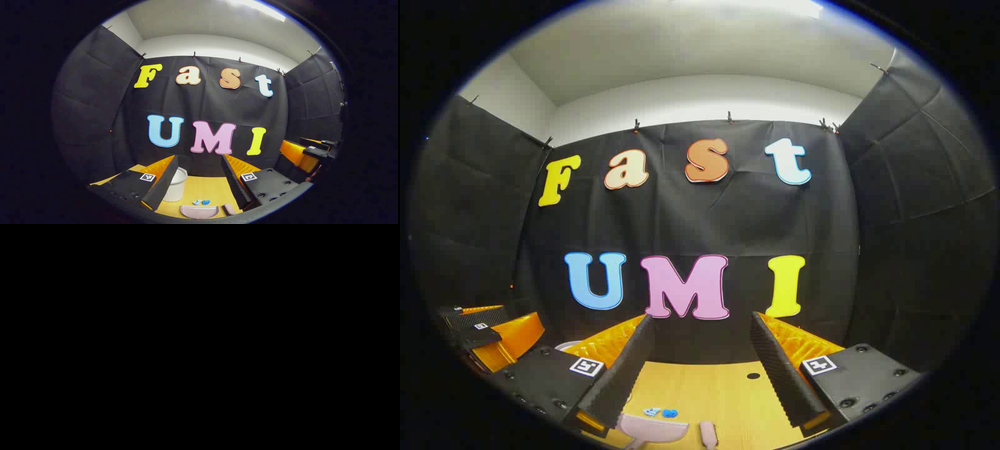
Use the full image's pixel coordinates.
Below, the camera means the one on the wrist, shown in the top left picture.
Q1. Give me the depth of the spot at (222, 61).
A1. 822 mm

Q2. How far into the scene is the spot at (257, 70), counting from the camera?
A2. 812 mm

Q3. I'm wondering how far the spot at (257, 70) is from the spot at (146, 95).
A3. 1136 mm

